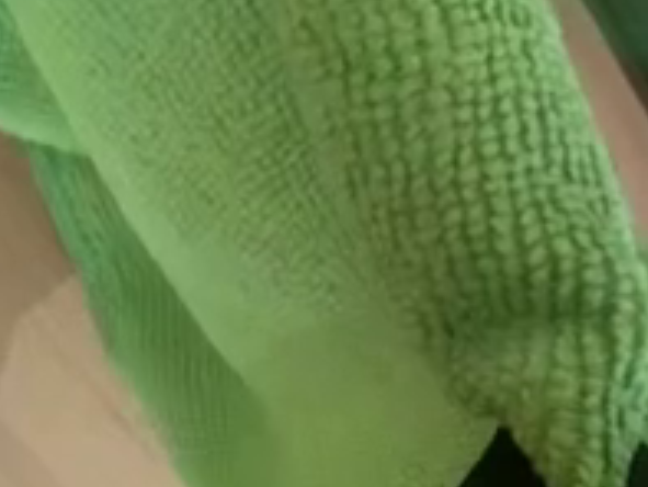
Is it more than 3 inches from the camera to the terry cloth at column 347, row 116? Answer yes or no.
yes
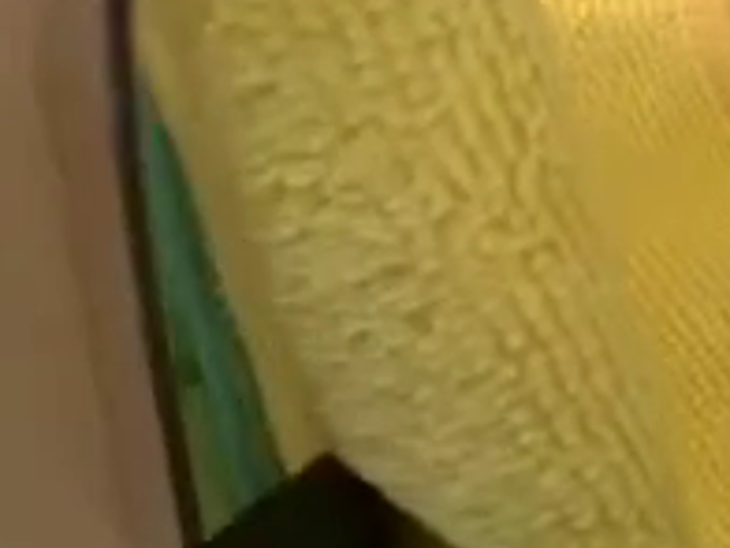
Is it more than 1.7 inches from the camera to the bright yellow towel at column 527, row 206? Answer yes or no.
yes
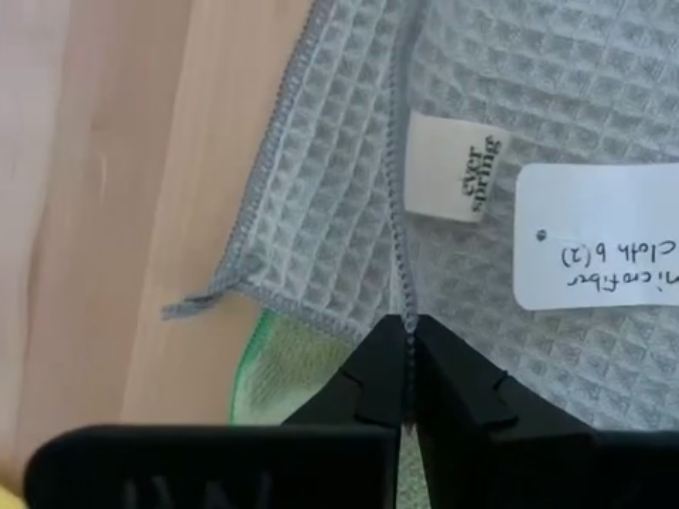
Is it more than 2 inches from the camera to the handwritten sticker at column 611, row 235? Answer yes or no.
yes
